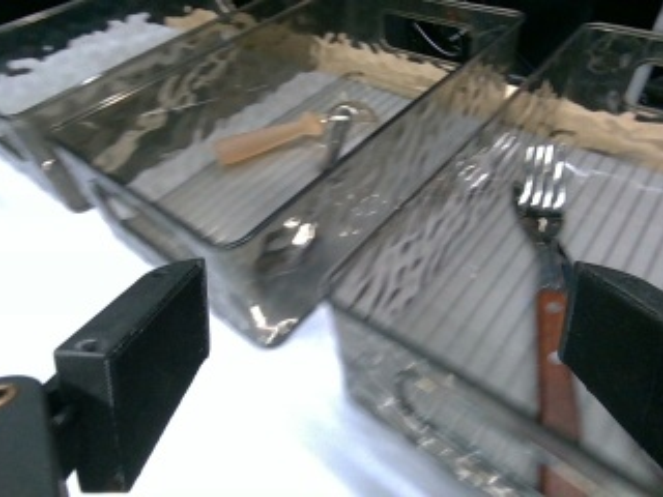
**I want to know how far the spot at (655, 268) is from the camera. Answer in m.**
About 0.234 meters from the camera.

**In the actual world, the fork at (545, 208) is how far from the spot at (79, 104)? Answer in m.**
Roughly 0.293 meters.

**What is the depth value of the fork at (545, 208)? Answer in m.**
Depth: 0.271 meters.

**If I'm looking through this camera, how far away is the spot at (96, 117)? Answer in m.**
The depth is 0.257 meters.

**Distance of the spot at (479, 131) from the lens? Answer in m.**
Its depth is about 0.213 meters.

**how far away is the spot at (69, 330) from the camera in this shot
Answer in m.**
0.246 meters, roughly.

